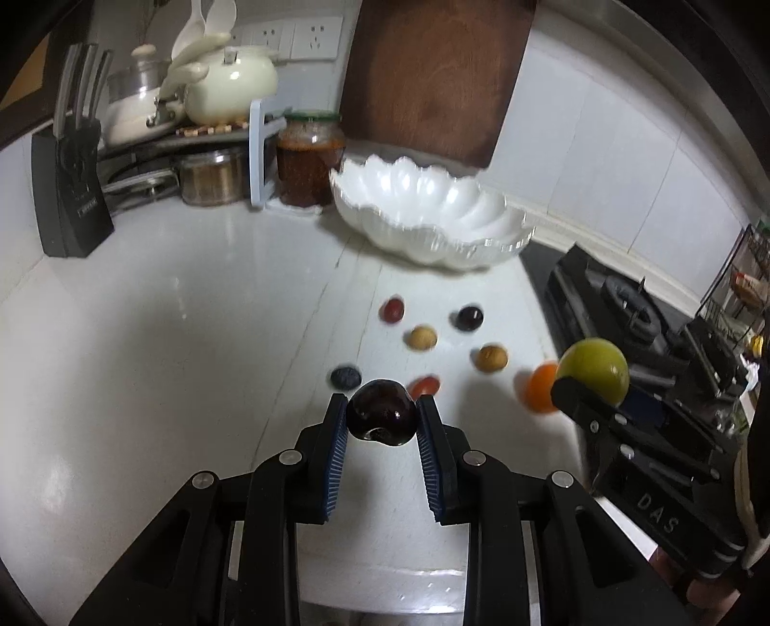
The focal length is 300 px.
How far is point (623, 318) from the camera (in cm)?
28.9
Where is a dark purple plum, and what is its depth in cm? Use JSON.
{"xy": [382, 418], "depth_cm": 10.8}
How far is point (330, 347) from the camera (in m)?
0.24
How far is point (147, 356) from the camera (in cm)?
20.0
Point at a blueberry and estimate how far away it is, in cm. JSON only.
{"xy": [345, 376], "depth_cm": 21.3}
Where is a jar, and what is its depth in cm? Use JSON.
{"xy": [310, 163], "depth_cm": 35.5}
